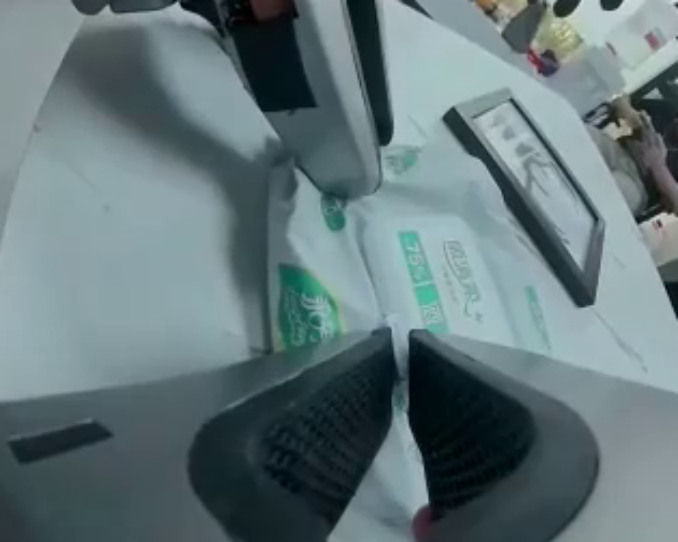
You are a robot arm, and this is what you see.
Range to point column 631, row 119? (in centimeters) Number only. 104.3
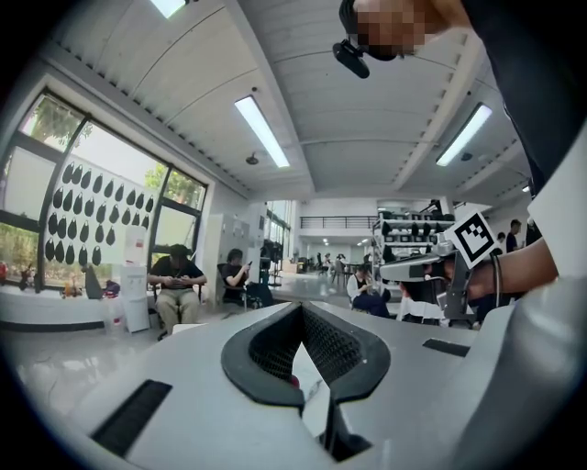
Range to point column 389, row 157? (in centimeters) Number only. 204.7
